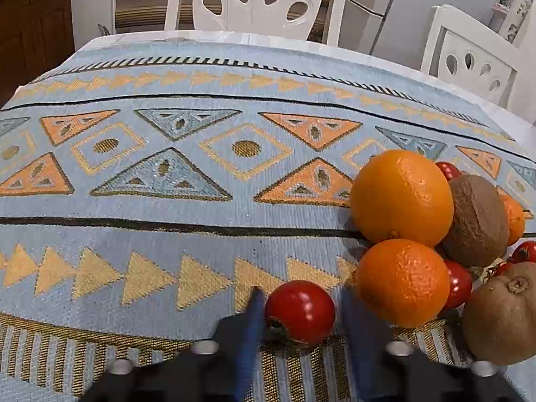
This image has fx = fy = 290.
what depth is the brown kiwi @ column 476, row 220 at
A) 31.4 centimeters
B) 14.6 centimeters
B)
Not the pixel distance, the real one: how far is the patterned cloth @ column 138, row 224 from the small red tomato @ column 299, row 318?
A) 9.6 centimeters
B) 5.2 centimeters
A)
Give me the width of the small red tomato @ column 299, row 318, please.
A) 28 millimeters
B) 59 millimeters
A)
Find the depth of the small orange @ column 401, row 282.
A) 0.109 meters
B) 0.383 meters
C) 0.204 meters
A)
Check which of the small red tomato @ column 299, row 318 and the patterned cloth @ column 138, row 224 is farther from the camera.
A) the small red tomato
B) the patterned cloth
B)
